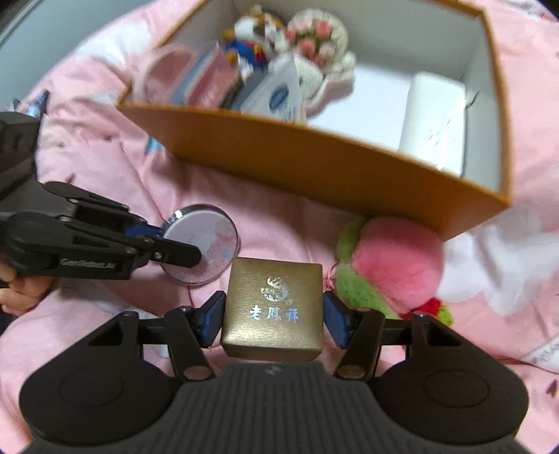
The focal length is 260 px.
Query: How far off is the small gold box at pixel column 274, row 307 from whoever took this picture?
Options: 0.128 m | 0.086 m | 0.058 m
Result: 0.128 m
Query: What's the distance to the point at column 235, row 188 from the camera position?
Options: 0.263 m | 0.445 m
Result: 0.263 m
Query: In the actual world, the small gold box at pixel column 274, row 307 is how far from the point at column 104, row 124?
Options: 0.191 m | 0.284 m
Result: 0.284 m
